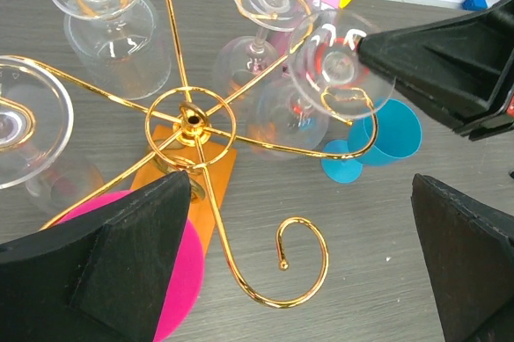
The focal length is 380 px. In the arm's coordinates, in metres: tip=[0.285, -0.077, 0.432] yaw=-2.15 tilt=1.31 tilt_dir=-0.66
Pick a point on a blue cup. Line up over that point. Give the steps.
Blue cup: pixel (398, 141)
Spot straight below the gripper: (205, 266)
Offset right in the picture: about 0.234 m
Offset up in the picture: about 0.160 m
Picture right, in the arm's axes = (cos(yaw), sin(yaw)) = (cos(-2.15), sin(-2.15)) = (-0.547, -0.837)
Picture up, in the arm's axes = (-sin(yaw), cos(yaw)) = (0.837, -0.547)
Move = offset right * picture right + offset up * picture up = 0.234 * (-0.547, -0.837) + 0.160 * (0.837, -0.547) = (0.006, -0.283) m
Target = tip + move = (0.285, -0.077) + (0.006, -0.283) = (0.291, -0.360) m
Distance to move = sqrt(0.006^2 + (-0.283)^2) = 0.283 m
Already lined up (within 0.02 m)? 0.283 >= 0.02, so no
